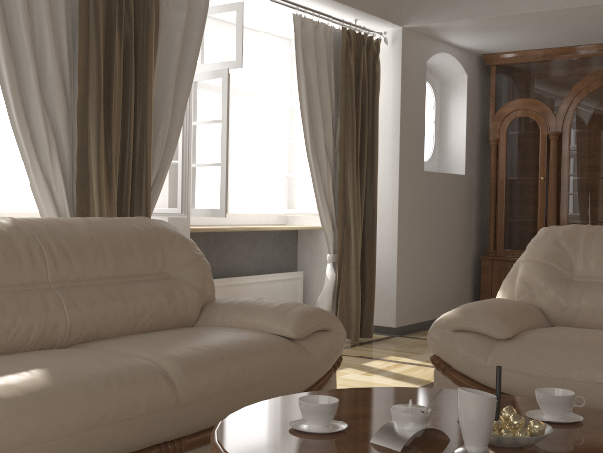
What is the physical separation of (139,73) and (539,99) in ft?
13.6

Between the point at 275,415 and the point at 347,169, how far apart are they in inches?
151

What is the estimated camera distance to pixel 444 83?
7.65m

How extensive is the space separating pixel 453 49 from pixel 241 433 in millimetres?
5663

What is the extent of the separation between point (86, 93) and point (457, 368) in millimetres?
2118

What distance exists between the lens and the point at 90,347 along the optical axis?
9.79 feet

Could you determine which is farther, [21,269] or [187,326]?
[187,326]

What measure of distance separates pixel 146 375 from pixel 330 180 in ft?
11.6

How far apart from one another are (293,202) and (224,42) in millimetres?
1432

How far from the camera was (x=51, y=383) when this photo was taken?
2385 mm

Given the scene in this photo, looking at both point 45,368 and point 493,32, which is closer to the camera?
point 45,368

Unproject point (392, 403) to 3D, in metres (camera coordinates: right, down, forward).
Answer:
(0.26, 0.51, 2.54)

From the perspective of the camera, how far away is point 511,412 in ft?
7.17

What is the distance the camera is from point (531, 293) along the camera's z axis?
3.95 meters

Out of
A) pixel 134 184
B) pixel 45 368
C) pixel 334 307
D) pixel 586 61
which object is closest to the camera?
pixel 45 368

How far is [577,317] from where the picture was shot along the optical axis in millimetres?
3812

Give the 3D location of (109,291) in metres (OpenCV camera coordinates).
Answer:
(-0.72, 0.24, 3.23)

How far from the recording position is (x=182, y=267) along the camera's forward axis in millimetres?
3630

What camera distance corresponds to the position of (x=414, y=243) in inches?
267

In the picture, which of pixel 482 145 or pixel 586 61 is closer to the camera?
pixel 586 61

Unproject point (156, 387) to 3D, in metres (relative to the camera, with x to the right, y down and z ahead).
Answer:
(-0.44, 0.49, 2.65)

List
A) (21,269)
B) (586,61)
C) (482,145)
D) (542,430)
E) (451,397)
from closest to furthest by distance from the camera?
(542,430)
(451,397)
(21,269)
(586,61)
(482,145)

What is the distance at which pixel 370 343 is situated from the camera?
618 centimetres
